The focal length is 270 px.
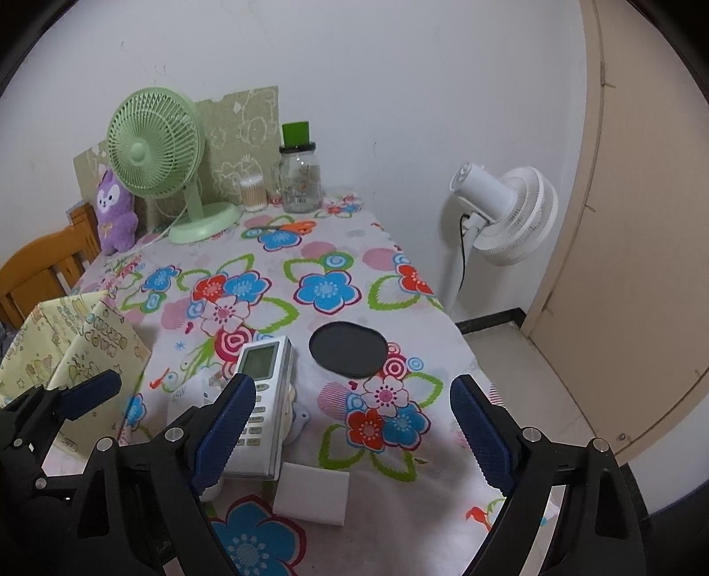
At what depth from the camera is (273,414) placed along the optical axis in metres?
0.17

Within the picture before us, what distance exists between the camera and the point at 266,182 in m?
0.60

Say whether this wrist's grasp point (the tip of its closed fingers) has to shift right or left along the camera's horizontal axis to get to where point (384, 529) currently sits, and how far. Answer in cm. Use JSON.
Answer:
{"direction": "right", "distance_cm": 2.1}

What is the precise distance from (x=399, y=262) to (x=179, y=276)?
1.138 ft

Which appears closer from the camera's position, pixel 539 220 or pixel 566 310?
pixel 539 220

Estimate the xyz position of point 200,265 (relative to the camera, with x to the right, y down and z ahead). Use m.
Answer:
(-0.249, -0.062, 0.394)

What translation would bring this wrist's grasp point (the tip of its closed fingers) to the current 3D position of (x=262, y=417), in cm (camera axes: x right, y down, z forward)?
(-6.0, 3.8, 3.3)

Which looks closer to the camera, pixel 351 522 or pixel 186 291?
pixel 351 522

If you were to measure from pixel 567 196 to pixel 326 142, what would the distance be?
0.97 meters

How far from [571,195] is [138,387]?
4.330ft

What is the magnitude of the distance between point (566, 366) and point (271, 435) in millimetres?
1323

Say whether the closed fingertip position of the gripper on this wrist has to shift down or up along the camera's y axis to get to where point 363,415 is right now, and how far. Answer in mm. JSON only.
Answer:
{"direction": "down", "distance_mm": 55}

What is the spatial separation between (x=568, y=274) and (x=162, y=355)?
50.99 inches

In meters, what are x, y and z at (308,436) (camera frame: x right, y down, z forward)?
(-0.034, 0.105, 0.195)

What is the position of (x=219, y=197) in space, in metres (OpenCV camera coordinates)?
(-0.332, -0.264, 0.587)

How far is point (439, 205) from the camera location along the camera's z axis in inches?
29.49

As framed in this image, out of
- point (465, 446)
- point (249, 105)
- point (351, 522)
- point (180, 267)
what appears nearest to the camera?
point (351, 522)

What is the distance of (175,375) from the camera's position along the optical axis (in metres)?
0.23

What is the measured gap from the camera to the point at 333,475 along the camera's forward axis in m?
0.15

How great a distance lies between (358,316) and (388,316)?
34 millimetres

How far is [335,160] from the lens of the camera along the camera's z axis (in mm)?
607

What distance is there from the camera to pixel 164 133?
28.9 cm

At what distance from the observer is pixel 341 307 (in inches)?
12.25

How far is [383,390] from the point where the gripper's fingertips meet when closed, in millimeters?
110

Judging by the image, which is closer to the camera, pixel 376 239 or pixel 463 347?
pixel 463 347

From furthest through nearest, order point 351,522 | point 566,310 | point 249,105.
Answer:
point 566,310
point 249,105
point 351,522

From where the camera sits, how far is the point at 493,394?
218 mm
